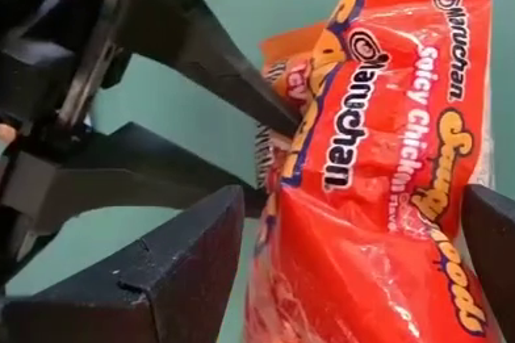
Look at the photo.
How far should the fingers shift up or down, in the wrist frame, to be in line with the packet at 367,301? I need it in inches. Answer in JSON. Positive means down.
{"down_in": 0.4}
